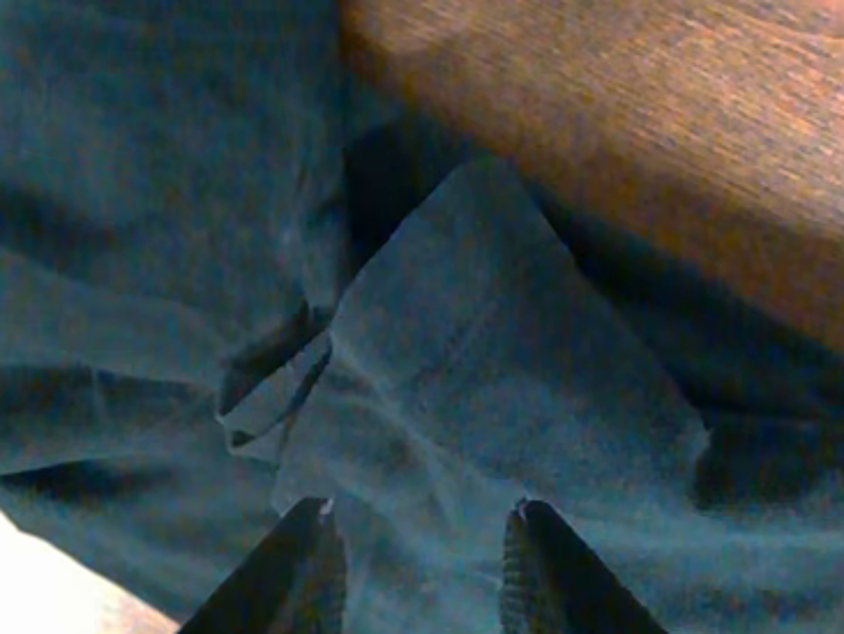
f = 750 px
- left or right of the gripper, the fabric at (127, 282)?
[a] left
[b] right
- [a]
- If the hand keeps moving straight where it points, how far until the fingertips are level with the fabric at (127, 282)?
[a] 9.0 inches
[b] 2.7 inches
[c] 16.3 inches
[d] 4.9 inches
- [b]
